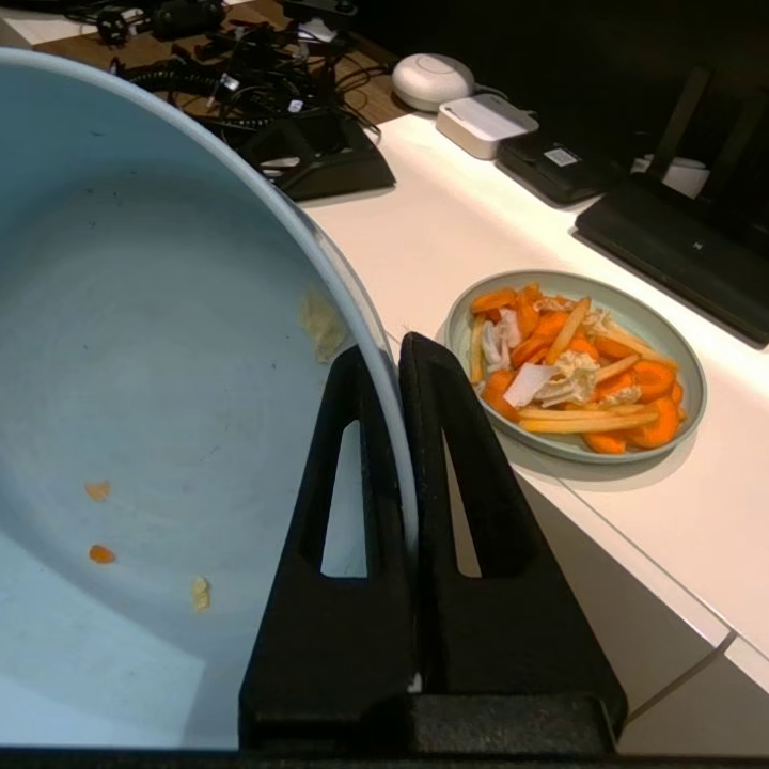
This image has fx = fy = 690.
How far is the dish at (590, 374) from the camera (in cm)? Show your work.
True size ~ 19.9 cm
Opposite edges: (450, 314), (699, 421)
Size in the image = sqrt((699 - 450)**2 + (421 - 314)**2) = 271 px
Depth = focal length * true size / size in the image = 690 * 19.9 / 271 = 50.7 cm
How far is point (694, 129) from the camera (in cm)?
67.4
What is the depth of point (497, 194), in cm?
70.9
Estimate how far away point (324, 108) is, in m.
0.706
